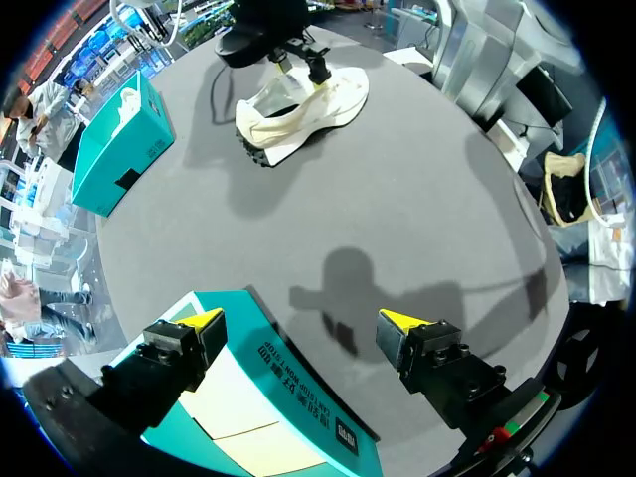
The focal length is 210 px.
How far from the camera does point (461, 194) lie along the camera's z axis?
0.308 metres

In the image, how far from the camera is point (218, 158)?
0.365m

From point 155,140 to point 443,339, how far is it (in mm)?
566

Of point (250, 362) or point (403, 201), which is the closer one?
point (250, 362)

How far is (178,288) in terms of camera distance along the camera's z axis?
0.318 metres

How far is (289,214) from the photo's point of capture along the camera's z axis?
32.8 cm

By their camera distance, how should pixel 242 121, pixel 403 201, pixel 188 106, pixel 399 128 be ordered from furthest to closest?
1. pixel 188 106
2. pixel 399 128
3. pixel 403 201
4. pixel 242 121

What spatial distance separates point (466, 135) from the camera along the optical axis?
1.084 ft

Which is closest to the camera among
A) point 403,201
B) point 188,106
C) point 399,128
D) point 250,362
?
point 250,362

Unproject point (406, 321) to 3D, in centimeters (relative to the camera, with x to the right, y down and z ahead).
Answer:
(4.6, 4.0, 8.8)

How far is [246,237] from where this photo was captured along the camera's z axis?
1.071 ft

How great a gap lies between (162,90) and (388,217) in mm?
846

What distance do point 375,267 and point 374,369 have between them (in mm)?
160

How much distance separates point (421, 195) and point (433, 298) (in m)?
0.170

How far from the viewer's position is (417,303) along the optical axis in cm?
28.1

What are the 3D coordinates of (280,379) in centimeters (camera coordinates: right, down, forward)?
(-3.4, 15.7, 19.5)

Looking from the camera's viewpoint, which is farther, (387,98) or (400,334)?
(387,98)

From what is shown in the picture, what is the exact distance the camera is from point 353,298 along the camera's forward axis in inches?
11.54

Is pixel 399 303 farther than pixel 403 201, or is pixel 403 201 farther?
pixel 403 201

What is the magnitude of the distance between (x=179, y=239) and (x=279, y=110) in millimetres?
297

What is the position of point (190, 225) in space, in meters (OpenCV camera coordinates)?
(-0.223, -0.024, 0.341)

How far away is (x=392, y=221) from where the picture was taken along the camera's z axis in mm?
311

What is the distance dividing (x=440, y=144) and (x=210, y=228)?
18.28 inches
